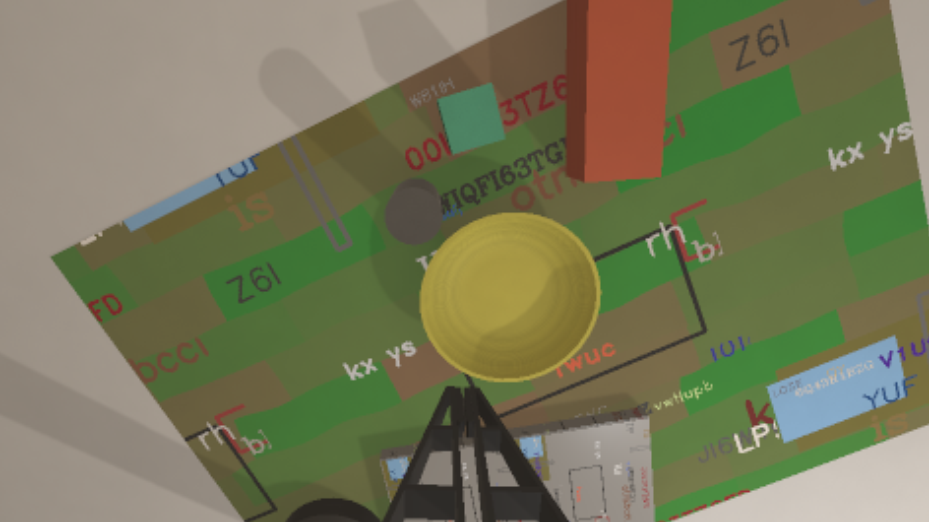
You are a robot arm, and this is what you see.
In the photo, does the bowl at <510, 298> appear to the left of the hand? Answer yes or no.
no
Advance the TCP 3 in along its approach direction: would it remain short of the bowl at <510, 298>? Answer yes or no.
yes
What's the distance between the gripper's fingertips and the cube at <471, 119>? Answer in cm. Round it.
approximately 18 cm
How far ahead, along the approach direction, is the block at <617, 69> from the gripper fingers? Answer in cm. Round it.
approximately 15 cm
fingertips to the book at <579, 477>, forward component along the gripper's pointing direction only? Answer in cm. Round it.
approximately 17 cm
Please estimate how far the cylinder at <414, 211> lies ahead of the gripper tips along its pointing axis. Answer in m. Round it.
approximately 0.13 m
